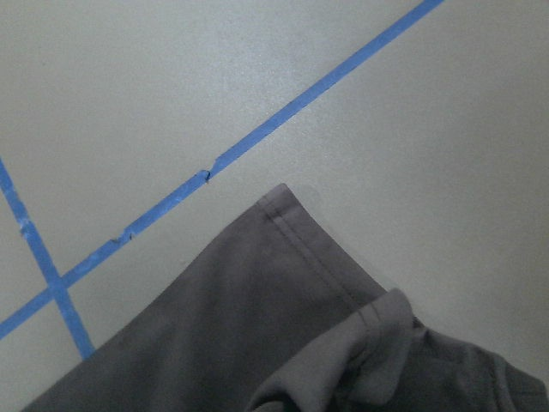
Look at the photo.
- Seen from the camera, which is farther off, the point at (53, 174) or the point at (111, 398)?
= point at (53, 174)
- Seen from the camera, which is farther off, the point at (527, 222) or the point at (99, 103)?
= point at (99, 103)
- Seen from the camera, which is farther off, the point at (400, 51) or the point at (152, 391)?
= point at (400, 51)
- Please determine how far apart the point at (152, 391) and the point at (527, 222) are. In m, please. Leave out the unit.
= 0.238
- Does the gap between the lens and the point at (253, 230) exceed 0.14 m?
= yes
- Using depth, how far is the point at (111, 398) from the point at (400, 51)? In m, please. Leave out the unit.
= 0.293
